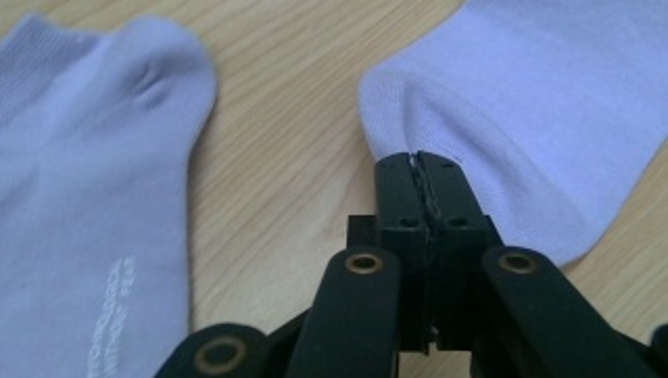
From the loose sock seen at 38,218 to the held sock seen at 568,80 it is 6.6 inches.
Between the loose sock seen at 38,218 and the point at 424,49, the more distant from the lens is the point at 424,49.
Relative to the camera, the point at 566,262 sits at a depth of 4.5 inches.
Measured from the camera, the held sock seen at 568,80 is 5.7 inches away.
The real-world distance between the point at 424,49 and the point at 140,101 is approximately 3.8 inches.
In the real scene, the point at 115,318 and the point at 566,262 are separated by 4.6 inches, point to point.
